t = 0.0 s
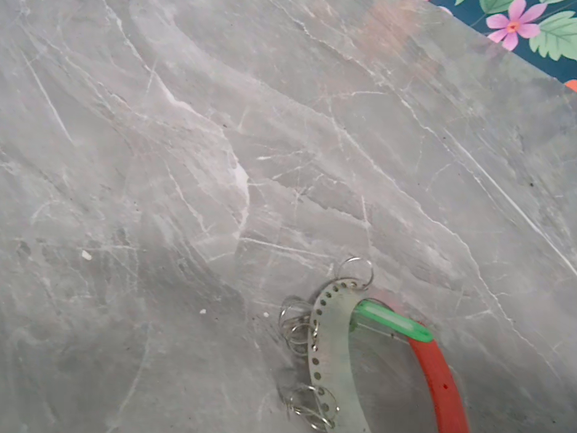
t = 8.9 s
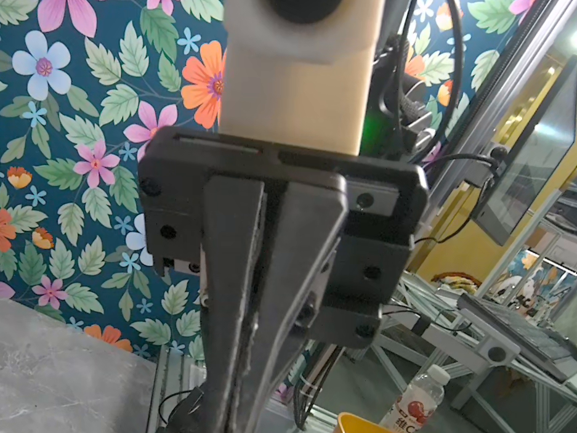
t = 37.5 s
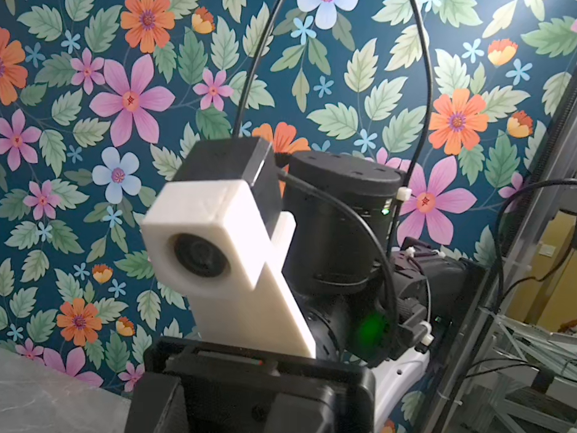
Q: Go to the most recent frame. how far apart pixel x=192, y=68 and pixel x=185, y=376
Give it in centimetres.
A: 59.7 centimeters
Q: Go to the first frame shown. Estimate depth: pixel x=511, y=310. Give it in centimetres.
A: 35.3 centimeters
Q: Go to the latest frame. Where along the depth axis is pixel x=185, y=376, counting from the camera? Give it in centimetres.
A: 16.3 centimeters
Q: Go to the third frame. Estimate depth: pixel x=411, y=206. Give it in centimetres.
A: 70.7 centimeters
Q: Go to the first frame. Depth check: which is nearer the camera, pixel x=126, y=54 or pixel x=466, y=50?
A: pixel x=126, y=54
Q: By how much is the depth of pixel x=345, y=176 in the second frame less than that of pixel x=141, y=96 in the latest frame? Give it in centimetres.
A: 51.8 centimeters
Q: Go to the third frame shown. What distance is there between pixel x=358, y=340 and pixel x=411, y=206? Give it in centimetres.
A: 47.0 centimeters
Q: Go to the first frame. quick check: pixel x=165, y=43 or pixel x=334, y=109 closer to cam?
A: pixel x=165, y=43
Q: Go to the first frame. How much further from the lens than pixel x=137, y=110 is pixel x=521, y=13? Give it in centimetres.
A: 30.4 centimeters
